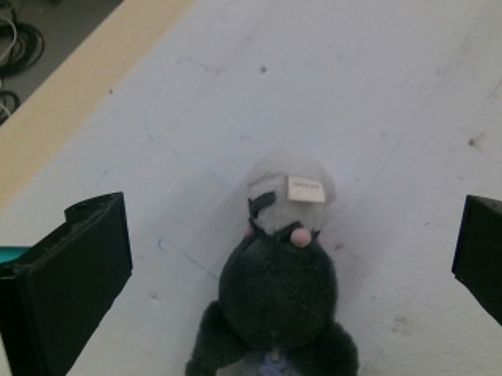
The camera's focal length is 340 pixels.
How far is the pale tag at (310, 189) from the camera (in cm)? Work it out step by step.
True size ≈ 1.9 cm
Edges: (288, 188), (324, 190)
Apparent size = sqrt((324 - 288)^2 + (190 - 188)^2) = 36 px
Depth = focal length * true size / apparent size = 340 * 1.9 / 36 = 17.9 cm
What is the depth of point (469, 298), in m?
0.198
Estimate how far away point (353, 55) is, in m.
0.259
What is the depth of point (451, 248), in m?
0.208
